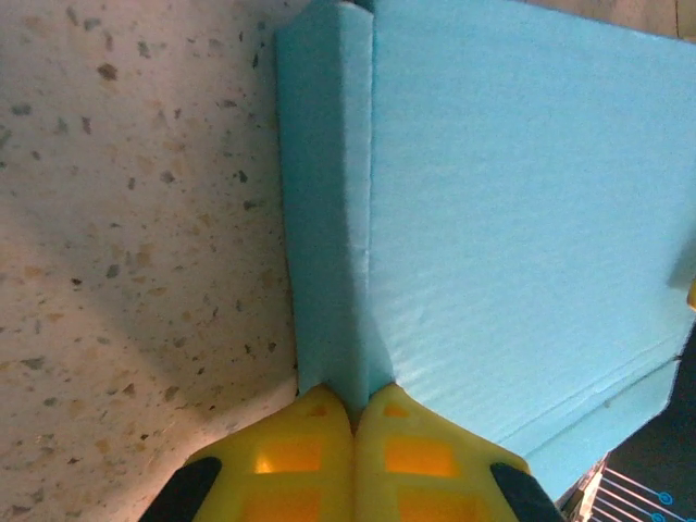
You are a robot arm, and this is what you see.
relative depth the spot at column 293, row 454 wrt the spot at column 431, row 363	-2.8 cm
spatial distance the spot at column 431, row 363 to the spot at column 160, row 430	6.0 cm
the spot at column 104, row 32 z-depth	6.0 cm
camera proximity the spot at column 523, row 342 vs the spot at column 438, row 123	the spot at column 438, row 123
